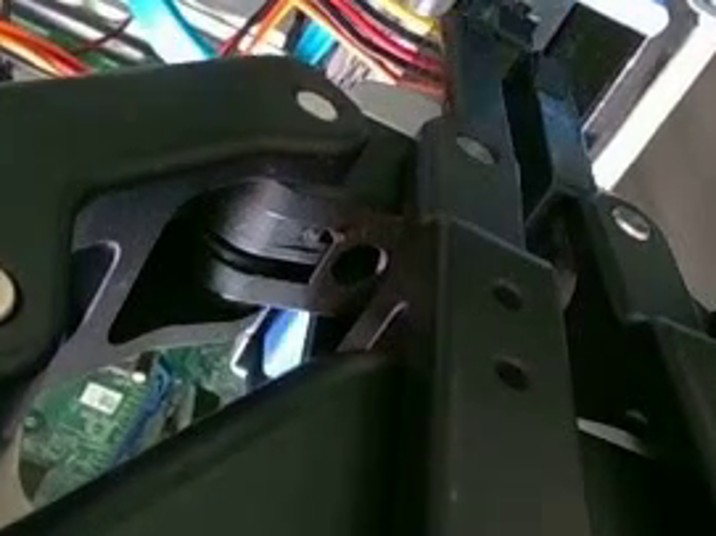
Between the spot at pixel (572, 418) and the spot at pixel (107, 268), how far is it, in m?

roughly 0.043 meters

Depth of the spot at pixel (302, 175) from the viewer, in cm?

roughly 10.9 centimeters

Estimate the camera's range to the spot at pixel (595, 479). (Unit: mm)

roughly 89 millimeters

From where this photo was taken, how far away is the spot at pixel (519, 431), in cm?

roughly 7.9 centimeters

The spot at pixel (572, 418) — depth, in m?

roughly 0.083 meters

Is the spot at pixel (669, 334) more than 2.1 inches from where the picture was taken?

yes

